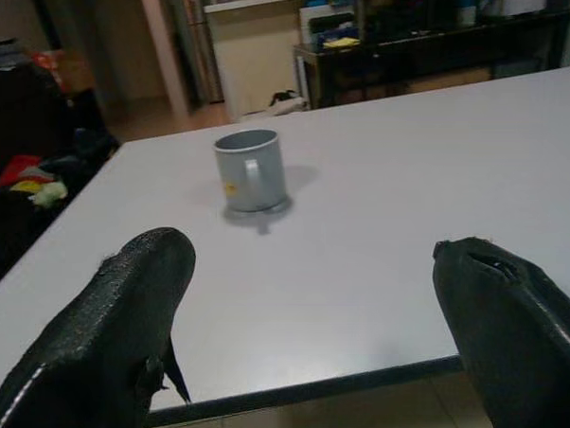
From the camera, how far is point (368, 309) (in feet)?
0.946

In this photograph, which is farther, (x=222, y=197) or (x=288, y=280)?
(x=222, y=197)

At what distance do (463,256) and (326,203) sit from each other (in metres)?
0.358

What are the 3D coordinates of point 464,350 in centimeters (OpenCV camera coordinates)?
(4.0, 3.1, 8.7)

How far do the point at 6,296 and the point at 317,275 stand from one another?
29.6 centimetres

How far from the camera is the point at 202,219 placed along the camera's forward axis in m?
0.445

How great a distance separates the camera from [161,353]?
0.079 metres

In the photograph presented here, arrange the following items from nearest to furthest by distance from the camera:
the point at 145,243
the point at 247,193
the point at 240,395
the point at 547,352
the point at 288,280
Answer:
1. the point at 547,352
2. the point at 145,243
3. the point at 240,395
4. the point at 288,280
5. the point at 247,193

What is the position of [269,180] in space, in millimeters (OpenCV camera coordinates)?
(-18, -37, 428)

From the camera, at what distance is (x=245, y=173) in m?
0.414

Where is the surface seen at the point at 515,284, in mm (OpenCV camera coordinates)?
(42, 13, 71)

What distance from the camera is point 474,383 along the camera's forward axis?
0.083m

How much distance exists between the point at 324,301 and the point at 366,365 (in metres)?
0.068

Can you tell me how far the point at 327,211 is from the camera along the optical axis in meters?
0.426

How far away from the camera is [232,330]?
0.939 feet

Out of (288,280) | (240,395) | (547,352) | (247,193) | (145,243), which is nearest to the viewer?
(547,352)

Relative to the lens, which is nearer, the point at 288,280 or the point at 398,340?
the point at 398,340

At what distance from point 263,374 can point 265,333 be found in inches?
1.40

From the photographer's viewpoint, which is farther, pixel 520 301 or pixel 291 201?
pixel 291 201

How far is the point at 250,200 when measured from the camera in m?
0.431

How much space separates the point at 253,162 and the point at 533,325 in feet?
1.176

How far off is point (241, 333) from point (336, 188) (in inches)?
9.56

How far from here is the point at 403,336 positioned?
0.261 meters
